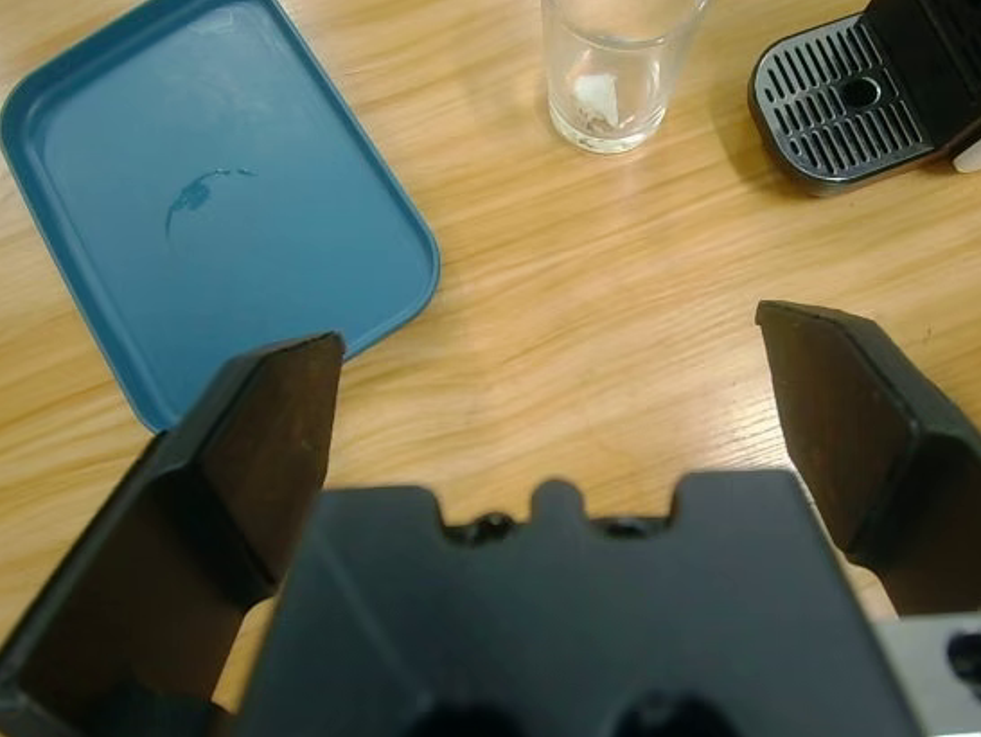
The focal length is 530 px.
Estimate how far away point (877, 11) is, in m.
0.27
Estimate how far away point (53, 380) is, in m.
0.27
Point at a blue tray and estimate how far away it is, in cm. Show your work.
Position in the image: (211, 204)
Edges: (69, 289), (353, 116)
Size in the image = sqrt((353 - 69)^2 + (289 - 116)^2) = 333 px
Actual size: about 17.3 cm
Distance from the camera = focal length * actual size / size in the image = 530 * 17.3 / 333 = 27.5 cm
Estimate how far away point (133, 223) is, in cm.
28.4
